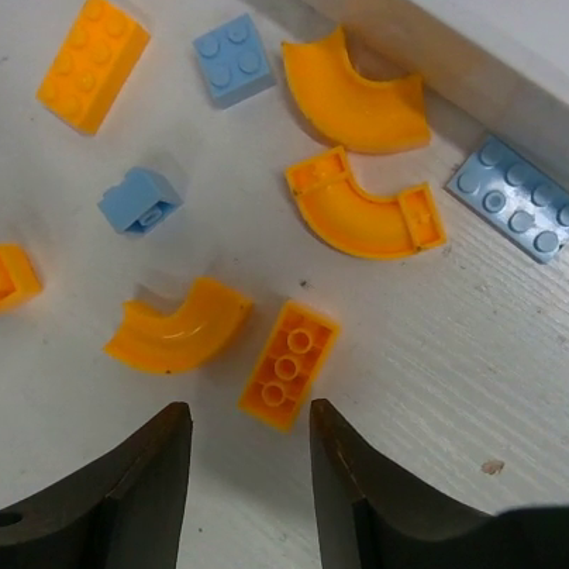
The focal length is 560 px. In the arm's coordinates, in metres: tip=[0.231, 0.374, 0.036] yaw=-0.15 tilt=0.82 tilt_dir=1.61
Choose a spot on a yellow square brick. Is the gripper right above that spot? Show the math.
Yellow square brick: at (104, 44)
Where the gripper would land: (249, 412)
Error right in the image ≈ -0.036 m
Error up in the image ≈ 0.097 m
Image right, in the arm's axes = (cos(yaw), sin(yaw)) = (cos(-0.15), sin(-0.15)) = (0.989, -0.149)
Image up, in the arm's axes = (-sin(yaw), cos(yaw)) = (0.149, 0.989)
Move = error right · image right + error up · image up = -0.036 · (0.989, -0.149) + 0.097 · (0.149, 0.989) = (-0.021, 0.101) m
Target = tip + move = (0.231, 0.374) + (-0.021, 0.101) = (0.210, 0.475) m
Length of the move = √((-0.021)² + 0.101²) = 0.103 m
Lined up (within 0.02 m)? 0.103 ≥ 0.02, so no
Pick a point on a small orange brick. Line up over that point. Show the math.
Small orange brick: at (2, 280)
Where the gripper would land: (249, 412)
Error right in the image ≈ -0.072 m
Error up in the image ≈ 0.036 m
Image right, in the arm's axes = (cos(yaw), sin(yaw)) = (cos(-0.15), sin(-0.15)) = (0.989, -0.149)
Image up, in the arm's axes = (-sin(yaw), cos(yaw)) = (0.149, 0.989)
Move = error right · image right + error up · image up = -0.072 · (0.989, -0.149) + 0.036 · (0.149, 0.989) = (-0.066, 0.046) m
Target = tip + move = (0.231, 0.374) + (-0.066, 0.046) = (0.165, 0.420) m
Length of the move = √((-0.066)² + 0.046²) = 0.080 m
Lined up before moving (within 0.02 m)? 0.080 ≥ 0.02, so no
